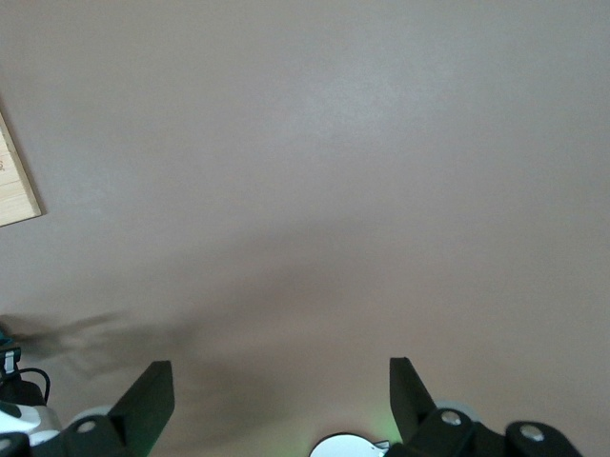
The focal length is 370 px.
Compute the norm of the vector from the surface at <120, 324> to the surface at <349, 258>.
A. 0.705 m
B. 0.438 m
B
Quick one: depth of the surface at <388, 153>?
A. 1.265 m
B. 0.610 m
B
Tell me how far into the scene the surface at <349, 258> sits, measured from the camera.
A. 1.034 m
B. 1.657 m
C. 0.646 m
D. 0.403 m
C
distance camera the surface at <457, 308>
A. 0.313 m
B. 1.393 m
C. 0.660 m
C
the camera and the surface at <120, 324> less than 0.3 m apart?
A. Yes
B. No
B
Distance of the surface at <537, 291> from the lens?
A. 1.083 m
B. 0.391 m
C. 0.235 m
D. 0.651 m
D
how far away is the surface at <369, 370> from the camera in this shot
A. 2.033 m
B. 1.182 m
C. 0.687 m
C
